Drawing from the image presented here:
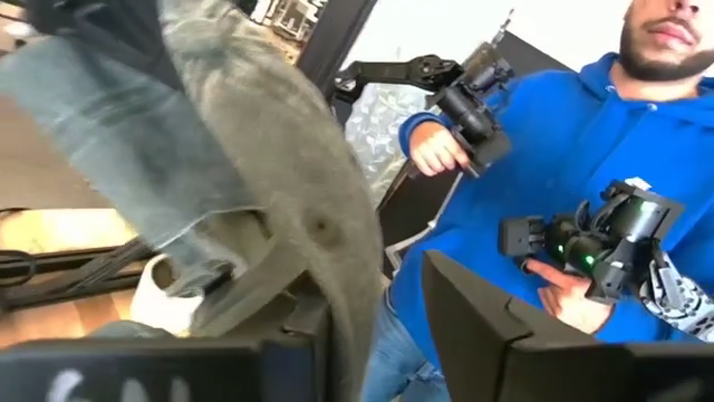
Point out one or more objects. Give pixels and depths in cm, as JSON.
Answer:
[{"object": "cloth", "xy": [334, 302], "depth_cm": 7.7}]

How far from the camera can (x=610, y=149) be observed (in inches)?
24.76

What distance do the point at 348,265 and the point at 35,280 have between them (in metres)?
0.551

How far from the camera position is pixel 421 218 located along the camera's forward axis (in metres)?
2.344

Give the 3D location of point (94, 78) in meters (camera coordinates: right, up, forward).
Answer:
(-0.117, 0.055, 0.158)

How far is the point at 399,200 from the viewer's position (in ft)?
8.157

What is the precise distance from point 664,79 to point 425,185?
1772mm

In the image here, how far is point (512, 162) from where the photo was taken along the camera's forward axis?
0.710m

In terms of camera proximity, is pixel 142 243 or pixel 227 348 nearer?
pixel 227 348

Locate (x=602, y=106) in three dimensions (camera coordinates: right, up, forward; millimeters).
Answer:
(443, 178, 651)

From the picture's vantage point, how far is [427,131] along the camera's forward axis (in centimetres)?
66.1

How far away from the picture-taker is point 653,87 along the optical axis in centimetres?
59.2

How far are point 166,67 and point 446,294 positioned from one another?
0.499 ft

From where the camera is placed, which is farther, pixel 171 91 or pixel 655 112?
pixel 655 112

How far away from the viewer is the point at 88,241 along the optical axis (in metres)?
0.552

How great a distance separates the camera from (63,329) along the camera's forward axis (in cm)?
45.0

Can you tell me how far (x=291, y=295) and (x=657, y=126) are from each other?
74.6 centimetres
